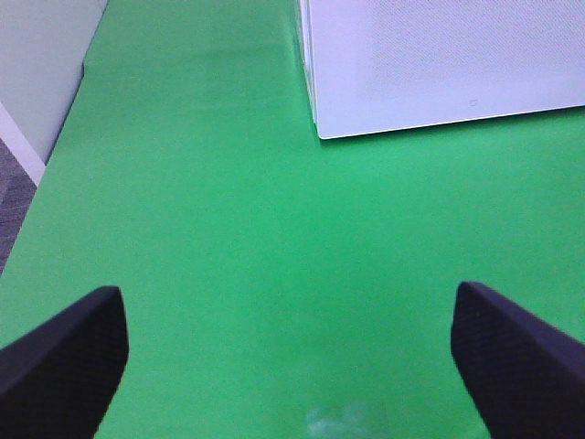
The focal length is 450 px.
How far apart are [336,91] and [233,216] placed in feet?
0.564

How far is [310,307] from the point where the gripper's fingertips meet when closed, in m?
0.286

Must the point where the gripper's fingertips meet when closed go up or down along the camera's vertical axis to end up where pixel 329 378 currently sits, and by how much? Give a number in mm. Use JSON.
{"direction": "down", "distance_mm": 108}

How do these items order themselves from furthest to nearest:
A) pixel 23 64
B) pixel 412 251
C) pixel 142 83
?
pixel 142 83
pixel 23 64
pixel 412 251

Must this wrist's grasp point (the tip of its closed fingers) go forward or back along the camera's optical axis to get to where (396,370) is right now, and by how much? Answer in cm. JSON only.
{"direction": "forward", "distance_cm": 23.4}

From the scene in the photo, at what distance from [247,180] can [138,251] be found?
14.1 cm

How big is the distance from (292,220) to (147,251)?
0.152 m

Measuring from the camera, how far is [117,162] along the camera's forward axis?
1.849 feet

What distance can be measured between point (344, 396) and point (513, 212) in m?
0.247

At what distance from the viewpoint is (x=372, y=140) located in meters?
0.540

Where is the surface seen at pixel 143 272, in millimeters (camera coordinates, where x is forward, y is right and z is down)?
(445, -144, 71)

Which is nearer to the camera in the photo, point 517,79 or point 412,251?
point 412,251

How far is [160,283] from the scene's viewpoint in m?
0.434

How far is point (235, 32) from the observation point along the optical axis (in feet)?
2.477

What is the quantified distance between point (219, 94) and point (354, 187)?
261 millimetres

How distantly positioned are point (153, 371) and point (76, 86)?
1.655 ft

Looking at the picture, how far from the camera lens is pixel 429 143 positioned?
20.74 inches

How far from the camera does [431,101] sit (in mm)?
507

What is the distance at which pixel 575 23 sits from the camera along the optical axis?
1.491 ft

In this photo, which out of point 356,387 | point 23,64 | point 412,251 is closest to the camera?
point 356,387

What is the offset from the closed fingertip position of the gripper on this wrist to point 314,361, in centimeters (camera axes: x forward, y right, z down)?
(24.5, 2.0, 9.9)

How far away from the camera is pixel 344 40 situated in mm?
437

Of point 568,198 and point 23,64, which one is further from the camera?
point 23,64

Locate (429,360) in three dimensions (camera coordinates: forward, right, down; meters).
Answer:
(0.357, 0.109, 0.127)

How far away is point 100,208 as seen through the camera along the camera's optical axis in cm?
51.2

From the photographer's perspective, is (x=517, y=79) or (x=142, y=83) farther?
(x=142, y=83)

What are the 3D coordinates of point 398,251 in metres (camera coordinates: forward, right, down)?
(0.431, 0.102, 0.049)
